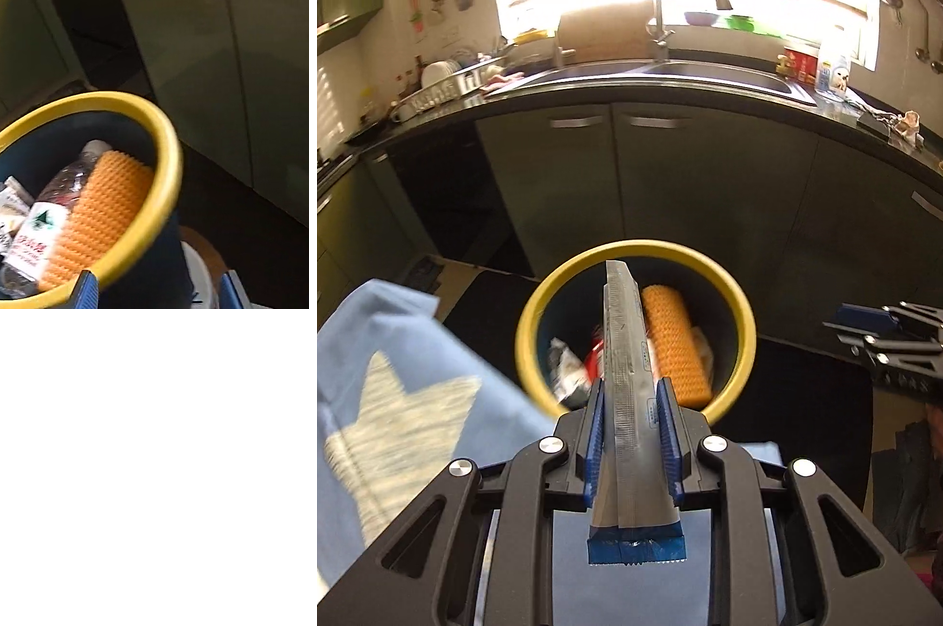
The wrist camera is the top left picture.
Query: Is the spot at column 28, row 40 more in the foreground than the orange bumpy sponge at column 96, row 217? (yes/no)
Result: no
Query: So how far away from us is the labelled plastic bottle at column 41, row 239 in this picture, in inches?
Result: 10.5 inches
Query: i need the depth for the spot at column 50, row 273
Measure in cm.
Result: 25.0 centimeters
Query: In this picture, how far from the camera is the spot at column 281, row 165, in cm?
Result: 72.2 centimeters
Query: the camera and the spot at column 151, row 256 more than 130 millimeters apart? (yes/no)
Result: yes
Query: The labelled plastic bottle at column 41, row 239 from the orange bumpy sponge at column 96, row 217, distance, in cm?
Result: 5.1 centimeters
